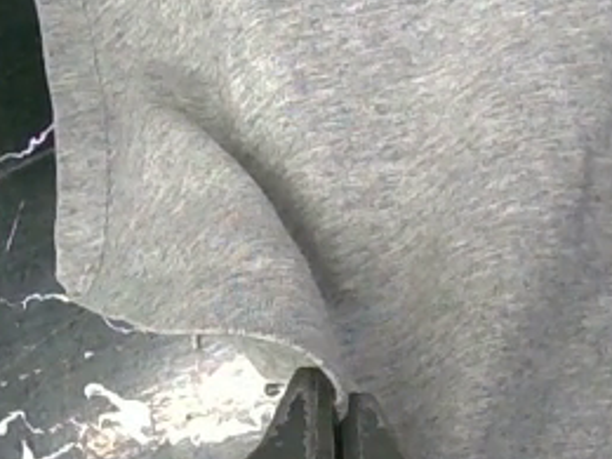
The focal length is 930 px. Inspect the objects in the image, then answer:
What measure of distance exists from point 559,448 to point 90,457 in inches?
5.05

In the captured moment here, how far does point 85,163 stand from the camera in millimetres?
247

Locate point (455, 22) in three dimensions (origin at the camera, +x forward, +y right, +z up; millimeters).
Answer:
(214, 34, 47)

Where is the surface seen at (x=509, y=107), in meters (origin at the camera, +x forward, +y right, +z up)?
(0.208, 0.046, 0.027)

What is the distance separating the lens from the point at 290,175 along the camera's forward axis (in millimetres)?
207

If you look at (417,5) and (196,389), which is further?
(196,389)

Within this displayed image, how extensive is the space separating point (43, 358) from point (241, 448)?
0.201 feet

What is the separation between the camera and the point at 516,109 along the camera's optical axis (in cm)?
20.8

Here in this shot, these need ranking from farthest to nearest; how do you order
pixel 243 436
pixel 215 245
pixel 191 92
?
pixel 243 436 → pixel 191 92 → pixel 215 245

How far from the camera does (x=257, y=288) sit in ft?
0.545

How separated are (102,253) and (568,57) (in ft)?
0.403

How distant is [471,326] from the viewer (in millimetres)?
201

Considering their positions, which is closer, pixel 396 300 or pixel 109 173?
pixel 396 300

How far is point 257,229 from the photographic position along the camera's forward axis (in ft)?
0.593

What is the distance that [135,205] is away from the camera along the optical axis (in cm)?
21.5

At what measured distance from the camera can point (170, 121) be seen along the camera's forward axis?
220mm

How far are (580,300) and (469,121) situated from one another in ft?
0.157

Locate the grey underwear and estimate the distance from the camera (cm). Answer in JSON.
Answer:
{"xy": [342, 71], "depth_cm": 21.2}
